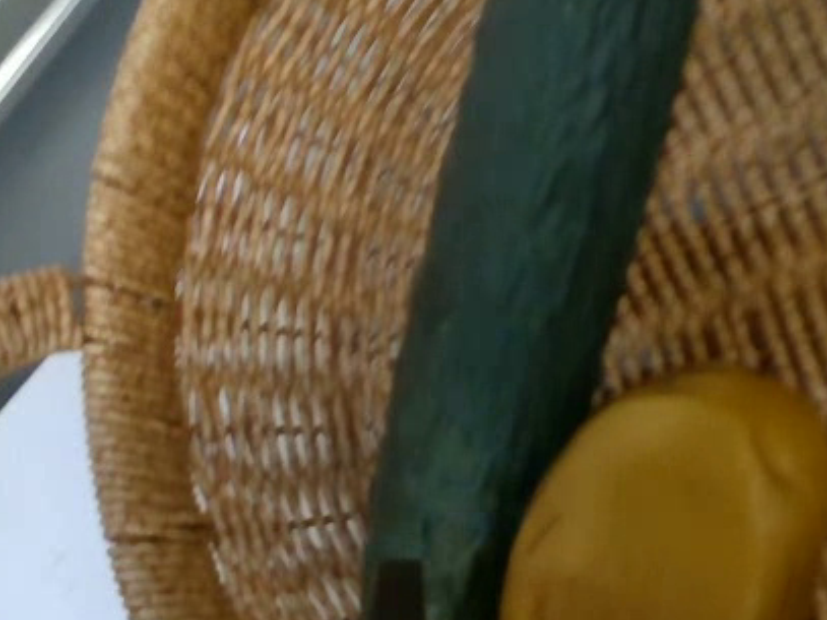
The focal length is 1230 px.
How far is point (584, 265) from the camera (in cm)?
22.1
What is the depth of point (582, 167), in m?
0.22
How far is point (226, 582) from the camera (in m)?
0.26
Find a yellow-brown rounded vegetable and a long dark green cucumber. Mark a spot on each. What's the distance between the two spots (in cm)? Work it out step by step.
Yellow-brown rounded vegetable: pixel (667, 568), depth ≈ 21.0 cm
Long dark green cucumber: pixel (545, 240), depth ≈ 22.0 cm
Gap across the image ≈ 6.1 cm
Depth gap = 22.0 - 21.0 = 1.0 cm
Distance = sqrt(gap across the image^2 + depth gap^2) = sqrt(6.1^2 + 1.0^2) = 6.2 cm
